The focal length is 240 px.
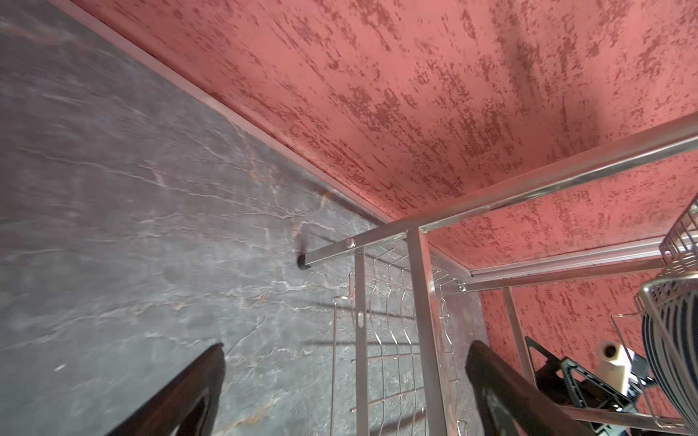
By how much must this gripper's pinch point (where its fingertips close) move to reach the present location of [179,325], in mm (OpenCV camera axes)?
(-124, 25, 87)

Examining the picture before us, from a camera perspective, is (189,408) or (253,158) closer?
(189,408)

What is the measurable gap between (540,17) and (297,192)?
0.909 feet

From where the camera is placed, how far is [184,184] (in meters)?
0.21

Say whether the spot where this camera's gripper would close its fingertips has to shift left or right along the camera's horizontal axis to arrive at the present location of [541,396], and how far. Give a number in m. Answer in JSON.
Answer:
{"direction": "right", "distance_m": 0.054}

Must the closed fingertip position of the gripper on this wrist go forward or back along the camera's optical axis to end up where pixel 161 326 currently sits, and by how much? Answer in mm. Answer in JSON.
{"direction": "forward", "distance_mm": 79}

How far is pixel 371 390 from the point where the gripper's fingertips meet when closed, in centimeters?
27.2

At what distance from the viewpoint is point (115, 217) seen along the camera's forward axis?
0.17 metres

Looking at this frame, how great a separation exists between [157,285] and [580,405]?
1.690 feet

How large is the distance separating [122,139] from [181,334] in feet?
0.48

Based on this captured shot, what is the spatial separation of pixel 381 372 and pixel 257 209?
0.863ft

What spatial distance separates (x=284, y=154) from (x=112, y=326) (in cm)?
22.0

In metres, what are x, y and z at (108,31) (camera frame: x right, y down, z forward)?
(-0.201, -0.146, 0.207)

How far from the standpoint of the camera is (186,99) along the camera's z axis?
0.771ft

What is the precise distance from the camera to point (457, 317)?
1.966 feet

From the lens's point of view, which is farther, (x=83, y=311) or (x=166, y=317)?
(x=166, y=317)

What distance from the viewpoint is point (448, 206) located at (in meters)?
0.18

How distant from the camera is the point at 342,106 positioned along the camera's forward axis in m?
0.28

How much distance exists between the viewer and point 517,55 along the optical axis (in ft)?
0.75

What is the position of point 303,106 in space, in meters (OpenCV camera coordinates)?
(-0.051, -0.120, 0.286)

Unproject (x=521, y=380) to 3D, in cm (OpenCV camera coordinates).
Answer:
(5.2, 4.6, 7.3)

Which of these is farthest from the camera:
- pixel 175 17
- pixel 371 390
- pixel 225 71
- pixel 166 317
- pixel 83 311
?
pixel 371 390

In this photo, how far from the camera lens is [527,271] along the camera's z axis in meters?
0.77

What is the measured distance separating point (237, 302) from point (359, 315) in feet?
0.36

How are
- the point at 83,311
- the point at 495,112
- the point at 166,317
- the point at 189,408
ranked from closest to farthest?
the point at 189,408 → the point at 83,311 → the point at 166,317 → the point at 495,112

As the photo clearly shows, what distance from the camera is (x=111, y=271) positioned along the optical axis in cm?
16.2
